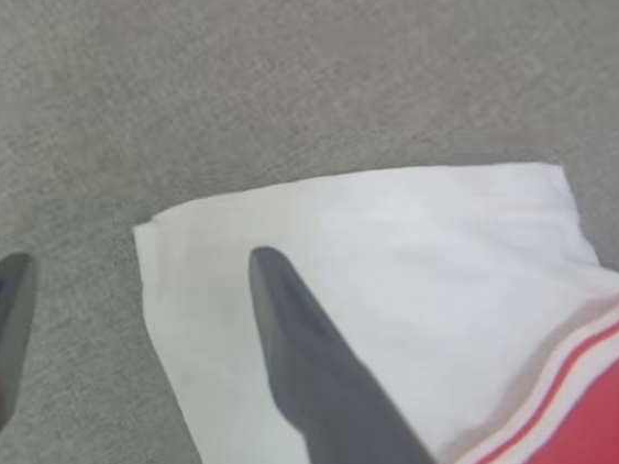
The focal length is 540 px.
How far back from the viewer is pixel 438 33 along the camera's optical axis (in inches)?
7.67

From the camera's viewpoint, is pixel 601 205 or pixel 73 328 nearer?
pixel 73 328

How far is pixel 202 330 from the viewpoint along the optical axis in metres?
0.167

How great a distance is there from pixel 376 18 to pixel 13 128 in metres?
0.127

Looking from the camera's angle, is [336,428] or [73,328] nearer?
[336,428]

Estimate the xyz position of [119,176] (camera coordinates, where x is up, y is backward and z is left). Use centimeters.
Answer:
(1.8, -16.5, 6.0)

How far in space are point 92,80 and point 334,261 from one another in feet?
0.323

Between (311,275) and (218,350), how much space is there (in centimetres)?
3.8

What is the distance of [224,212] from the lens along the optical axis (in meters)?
0.171

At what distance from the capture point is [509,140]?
0.646 feet

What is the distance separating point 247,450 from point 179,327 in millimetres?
43

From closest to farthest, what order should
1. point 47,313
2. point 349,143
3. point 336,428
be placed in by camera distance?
point 336,428
point 47,313
point 349,143

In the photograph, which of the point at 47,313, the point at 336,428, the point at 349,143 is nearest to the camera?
the point at 336,428

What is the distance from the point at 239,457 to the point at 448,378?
0.070 metres

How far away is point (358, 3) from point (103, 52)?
88 mm

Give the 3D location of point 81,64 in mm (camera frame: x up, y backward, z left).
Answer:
(57, -167, 74)

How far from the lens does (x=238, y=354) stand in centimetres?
16.9

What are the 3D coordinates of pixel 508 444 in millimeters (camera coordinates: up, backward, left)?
(-67, -189, -61)

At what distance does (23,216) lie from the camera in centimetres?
15.7

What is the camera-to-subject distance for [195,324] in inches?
6.56

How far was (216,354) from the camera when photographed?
0.167 metres

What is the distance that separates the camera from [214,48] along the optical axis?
0.177 metres
